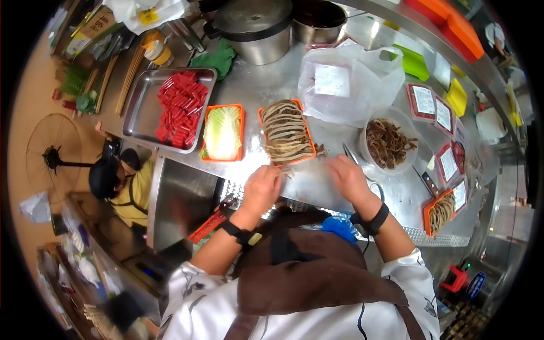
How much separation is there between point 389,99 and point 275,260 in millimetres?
431

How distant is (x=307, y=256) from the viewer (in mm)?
292

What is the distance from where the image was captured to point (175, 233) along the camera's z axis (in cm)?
80.5

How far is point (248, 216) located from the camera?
1.202 feet

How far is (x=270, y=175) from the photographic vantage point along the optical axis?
0.373 meters

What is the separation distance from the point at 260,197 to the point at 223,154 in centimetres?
17.4

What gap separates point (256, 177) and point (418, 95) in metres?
0.629

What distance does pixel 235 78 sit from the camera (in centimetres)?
51.5

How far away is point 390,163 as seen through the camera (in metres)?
0.366

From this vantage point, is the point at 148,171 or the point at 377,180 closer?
the point at 377,180

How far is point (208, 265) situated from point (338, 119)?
0.467m

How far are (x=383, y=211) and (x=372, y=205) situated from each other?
33mm

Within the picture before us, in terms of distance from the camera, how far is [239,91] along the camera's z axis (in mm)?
511

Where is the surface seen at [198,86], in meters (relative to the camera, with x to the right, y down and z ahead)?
(-0.248, -0.256, 0.497)

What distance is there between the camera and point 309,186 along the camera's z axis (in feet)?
1.541

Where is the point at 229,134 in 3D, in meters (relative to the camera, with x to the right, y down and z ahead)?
(-0.117, -0.081, 0.454)

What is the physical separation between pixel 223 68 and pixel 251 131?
23.9cm

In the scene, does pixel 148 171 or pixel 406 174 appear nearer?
pixel 406 174

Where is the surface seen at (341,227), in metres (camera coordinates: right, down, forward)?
(0.177, 0.165, 0.413)

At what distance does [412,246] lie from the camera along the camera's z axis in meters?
0.272
